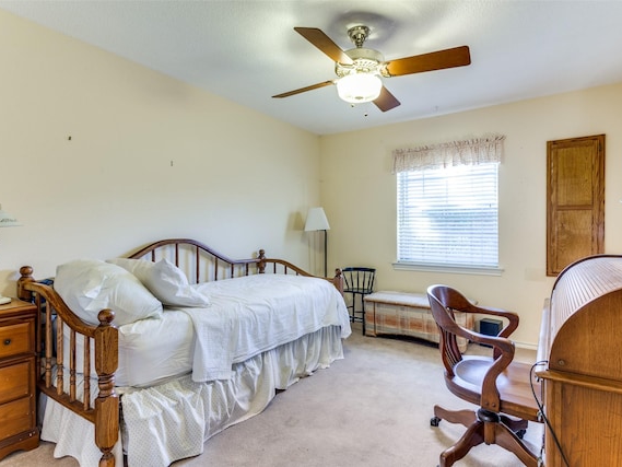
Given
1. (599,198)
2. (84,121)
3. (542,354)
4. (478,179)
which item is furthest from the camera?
(478,179)

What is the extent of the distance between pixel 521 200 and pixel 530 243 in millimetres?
439

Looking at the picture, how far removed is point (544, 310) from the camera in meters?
1.76

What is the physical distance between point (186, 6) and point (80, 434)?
241cm

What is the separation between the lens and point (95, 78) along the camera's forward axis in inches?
102

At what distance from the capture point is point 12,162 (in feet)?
7.24

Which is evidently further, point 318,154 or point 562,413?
point 318,154

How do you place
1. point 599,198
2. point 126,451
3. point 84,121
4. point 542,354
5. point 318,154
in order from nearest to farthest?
point 542,354, point 126,451, point 84,121, point 599,198, point 318,154

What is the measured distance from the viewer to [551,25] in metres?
2.12

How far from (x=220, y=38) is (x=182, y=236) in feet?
5.48

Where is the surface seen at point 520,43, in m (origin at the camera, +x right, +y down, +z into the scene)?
(1.46, -1.32, 2.32)

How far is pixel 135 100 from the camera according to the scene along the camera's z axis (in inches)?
111

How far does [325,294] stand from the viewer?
314cm

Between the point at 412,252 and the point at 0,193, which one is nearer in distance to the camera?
the point at 0,193

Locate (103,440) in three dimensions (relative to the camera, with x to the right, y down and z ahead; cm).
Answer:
(-93, 93, 159)

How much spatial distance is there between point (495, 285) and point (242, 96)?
3.27 metres

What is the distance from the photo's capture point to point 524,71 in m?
2.75

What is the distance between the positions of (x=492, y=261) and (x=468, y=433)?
231 centimetres

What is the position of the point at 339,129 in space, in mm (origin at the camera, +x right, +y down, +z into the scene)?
(384, -1370, 4527)

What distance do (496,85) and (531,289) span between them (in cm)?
200

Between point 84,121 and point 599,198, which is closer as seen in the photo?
point 84,121

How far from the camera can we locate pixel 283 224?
4277 millimetres

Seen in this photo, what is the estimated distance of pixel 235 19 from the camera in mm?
2154
